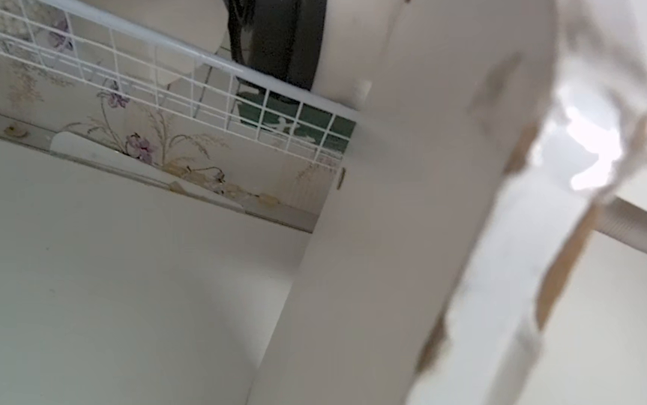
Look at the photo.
| the surface at [616, 52] observed depth (centimetres) | 4.2 |
| range to the surface at [630, 267] (centimetres) | 20.1 |
| depth reading for the surface at [194, 135] (centimetres) | 49.5 |
| the surface at [49, 103] compared to the surface at [5, 232], nearer | surface at [5, 232] |
| line length the surface at [616, 52] to the surface at [64, 247] (centimetres) | 43.5 |
